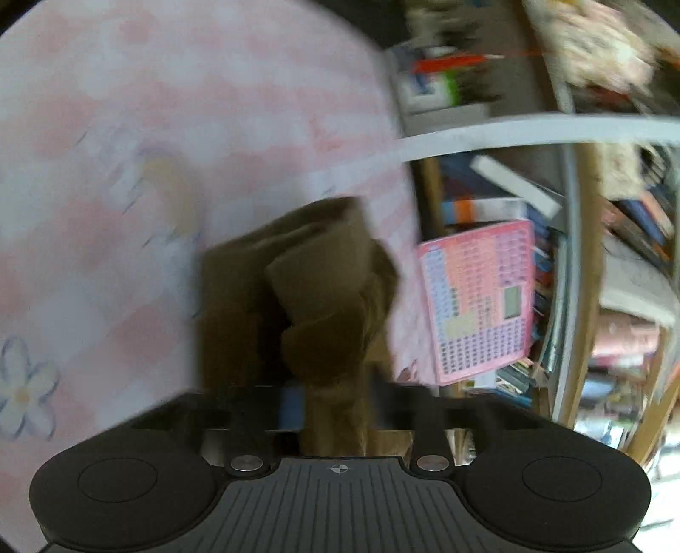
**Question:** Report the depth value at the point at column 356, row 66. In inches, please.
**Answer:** 12.7 inches

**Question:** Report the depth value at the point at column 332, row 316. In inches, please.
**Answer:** 5.2 inches

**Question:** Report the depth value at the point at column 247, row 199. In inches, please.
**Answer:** 6.8 inches

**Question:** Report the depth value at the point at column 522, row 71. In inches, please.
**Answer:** 20.1 inches

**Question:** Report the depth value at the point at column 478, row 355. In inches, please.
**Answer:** 22.7 inches

